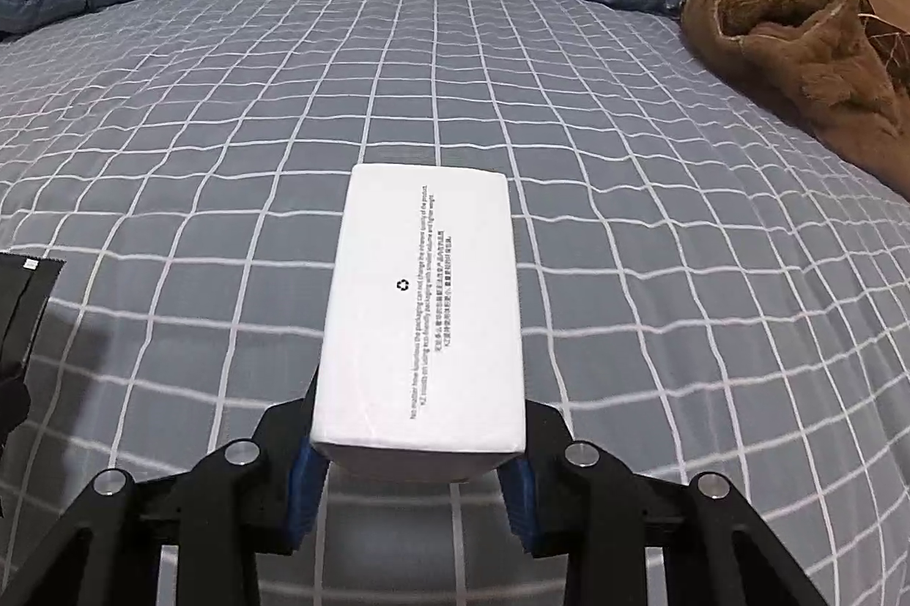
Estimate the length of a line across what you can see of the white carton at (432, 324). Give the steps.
Physical size ≈ 3.8 cm
Opposite edges: (326, 318), (519, 329)
Size in pixels = √((519 - 326)² + (329 - 318)²) = 193 px
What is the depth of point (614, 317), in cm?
20.7
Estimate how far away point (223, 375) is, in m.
0.179
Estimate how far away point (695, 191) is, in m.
0.282
